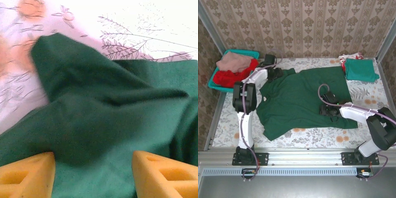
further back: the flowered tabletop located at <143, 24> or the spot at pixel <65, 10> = flowered tabletop located at <143, 24>
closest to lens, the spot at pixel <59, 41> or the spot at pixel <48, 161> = spot at pixel <48, 161>
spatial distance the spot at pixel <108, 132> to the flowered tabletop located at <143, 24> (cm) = 11.5
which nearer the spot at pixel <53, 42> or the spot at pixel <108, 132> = spot at pixel <108, 132>
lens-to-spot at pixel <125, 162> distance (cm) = 11.2
